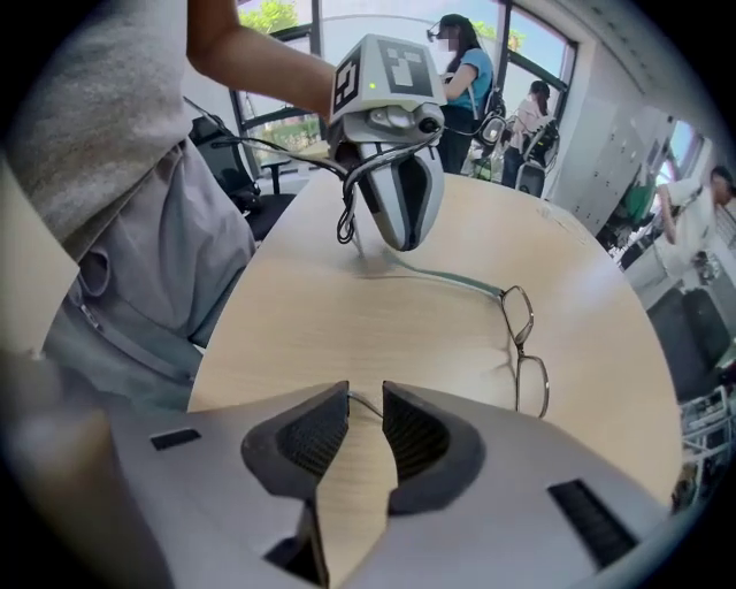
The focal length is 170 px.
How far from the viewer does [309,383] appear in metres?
0.132

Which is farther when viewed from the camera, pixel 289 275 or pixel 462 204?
pixel 462 204

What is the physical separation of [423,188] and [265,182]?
93.37 inches

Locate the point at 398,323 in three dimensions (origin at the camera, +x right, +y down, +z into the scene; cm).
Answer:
(3.0, 2.7, 16.7)

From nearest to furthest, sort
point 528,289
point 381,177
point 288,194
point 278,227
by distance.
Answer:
point 381,177 → point 528,289 → point 278,227 → point 288,194

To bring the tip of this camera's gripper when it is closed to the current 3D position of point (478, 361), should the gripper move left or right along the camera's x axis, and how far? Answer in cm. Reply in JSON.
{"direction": "right", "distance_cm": 11.0}

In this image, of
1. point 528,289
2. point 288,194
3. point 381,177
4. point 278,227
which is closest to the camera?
point 381,177

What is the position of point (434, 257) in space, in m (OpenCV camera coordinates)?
(0.090, -0.054, 0.226)

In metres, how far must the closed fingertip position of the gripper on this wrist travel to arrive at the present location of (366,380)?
0.033

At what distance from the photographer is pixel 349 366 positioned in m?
0.142

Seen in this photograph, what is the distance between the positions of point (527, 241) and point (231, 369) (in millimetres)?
495

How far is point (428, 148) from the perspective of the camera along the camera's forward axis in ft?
0.464

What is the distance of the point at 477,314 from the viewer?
6.75 inches

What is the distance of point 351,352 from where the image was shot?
14.9cm

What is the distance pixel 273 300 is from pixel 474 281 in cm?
24.4

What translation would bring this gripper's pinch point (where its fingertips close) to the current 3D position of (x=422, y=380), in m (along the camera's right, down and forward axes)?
(0.053, 0.017, 0.027)

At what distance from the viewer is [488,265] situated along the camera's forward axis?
220mm

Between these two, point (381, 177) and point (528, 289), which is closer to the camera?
point (381, 177)

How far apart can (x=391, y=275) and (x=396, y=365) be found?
0.343 feet

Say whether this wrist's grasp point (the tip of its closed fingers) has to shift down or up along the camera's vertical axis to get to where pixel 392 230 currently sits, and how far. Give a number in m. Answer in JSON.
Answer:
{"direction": "up", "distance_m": 0.115}

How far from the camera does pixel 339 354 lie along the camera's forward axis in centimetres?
14.8

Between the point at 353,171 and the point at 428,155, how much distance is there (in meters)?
0.082

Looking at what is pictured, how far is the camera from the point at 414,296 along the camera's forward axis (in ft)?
0.611

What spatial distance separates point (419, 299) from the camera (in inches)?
7.22

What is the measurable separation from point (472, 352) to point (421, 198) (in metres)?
0.158

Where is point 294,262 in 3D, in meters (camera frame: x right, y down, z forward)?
(-0.097, -0.044, 0.218)

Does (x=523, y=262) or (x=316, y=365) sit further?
(x=523, y=262)
